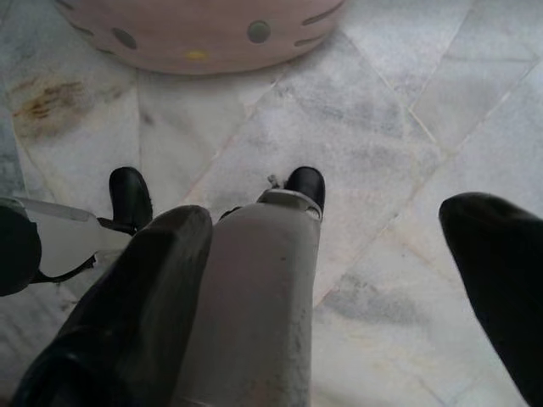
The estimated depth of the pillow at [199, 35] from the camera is 450 mm.
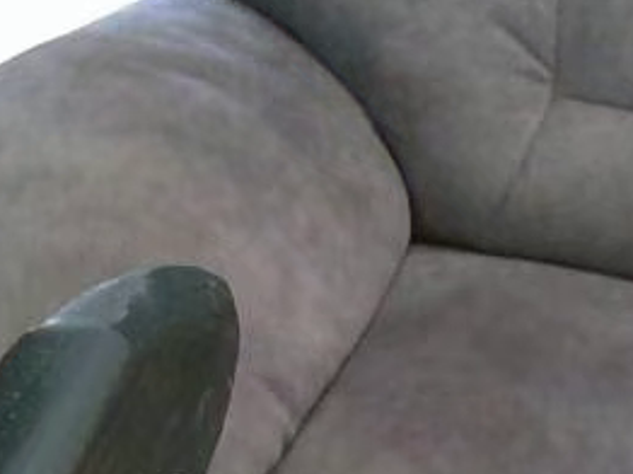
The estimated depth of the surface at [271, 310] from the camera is 523 mm.
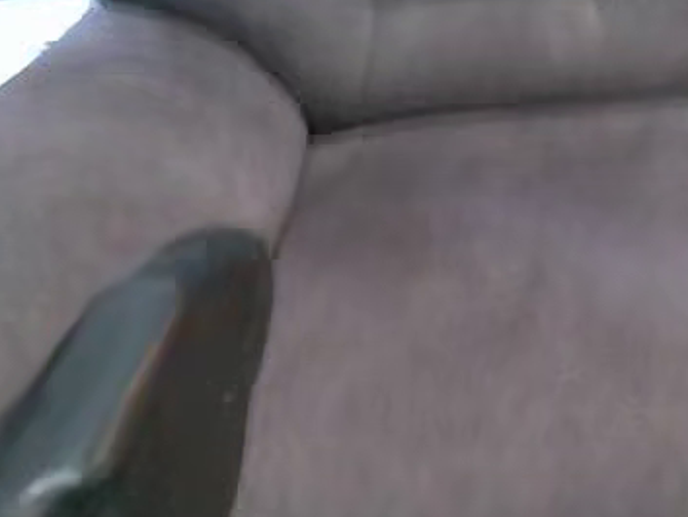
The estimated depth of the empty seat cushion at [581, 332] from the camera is 516 mm.
